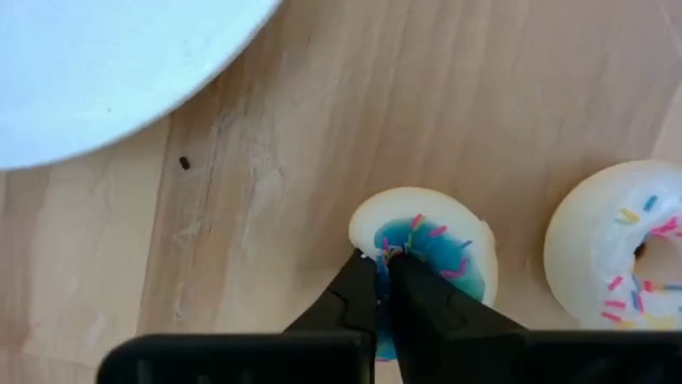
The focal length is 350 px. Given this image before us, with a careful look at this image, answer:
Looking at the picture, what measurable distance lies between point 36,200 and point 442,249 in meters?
0.120

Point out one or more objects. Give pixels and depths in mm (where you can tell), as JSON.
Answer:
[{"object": "ring", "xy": [396, 243]}, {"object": "tiny blue sprinkled donut", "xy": [437, 240], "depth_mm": 90}, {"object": "tiny whitish donut", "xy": [623, 256], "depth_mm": 88}]

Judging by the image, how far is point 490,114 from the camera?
101 mm

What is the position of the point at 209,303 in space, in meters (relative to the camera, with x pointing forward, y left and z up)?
(0.109, 0.043, -0.034)

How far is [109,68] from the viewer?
0.264ft

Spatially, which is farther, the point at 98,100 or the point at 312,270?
the point at 312,270

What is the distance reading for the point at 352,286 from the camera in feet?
0.250

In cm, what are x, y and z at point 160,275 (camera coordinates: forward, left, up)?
(10.8, 5.8, -2.5)

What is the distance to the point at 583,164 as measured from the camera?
0.104 meters

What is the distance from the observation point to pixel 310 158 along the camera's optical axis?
102 mm

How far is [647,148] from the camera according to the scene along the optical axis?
104 mm

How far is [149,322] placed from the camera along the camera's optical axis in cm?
11.0

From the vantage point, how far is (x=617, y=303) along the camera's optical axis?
89 millimetres

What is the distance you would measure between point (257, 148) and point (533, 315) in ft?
0.338

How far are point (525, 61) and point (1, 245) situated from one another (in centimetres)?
16.7

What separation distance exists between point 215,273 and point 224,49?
6.7cm

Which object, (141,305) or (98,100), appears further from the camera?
(141,305)
